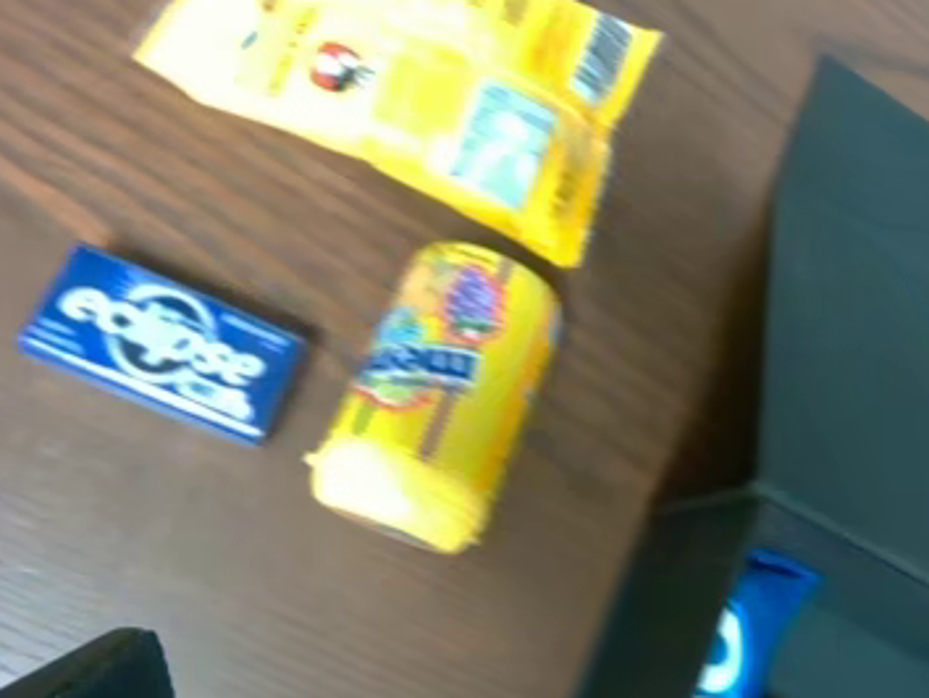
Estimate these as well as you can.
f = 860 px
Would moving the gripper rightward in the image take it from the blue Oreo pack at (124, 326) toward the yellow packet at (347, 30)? yes
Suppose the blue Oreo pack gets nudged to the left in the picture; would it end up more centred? no
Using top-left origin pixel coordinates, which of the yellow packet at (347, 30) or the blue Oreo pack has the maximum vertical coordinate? the blue Oreo pack
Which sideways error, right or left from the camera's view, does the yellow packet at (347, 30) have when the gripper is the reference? left
